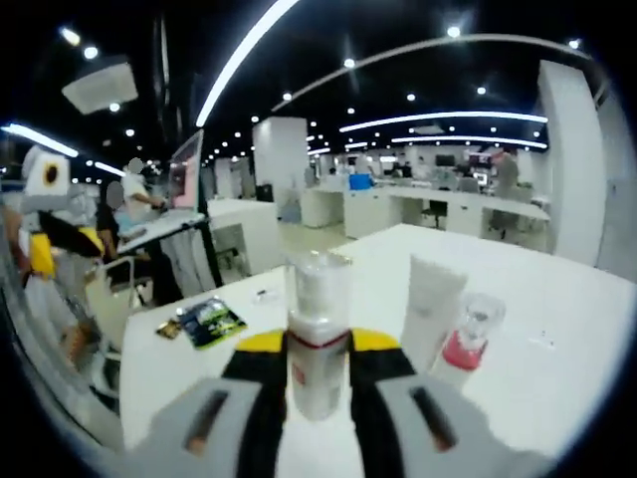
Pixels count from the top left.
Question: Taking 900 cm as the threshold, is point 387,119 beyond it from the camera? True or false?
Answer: false

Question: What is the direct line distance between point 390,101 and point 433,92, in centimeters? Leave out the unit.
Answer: 103.7

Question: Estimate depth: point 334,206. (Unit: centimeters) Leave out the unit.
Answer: 388.9

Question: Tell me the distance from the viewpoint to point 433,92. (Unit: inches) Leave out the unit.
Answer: 111.9

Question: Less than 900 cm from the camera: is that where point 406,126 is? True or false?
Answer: true

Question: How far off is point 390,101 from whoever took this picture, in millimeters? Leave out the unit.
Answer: 3630

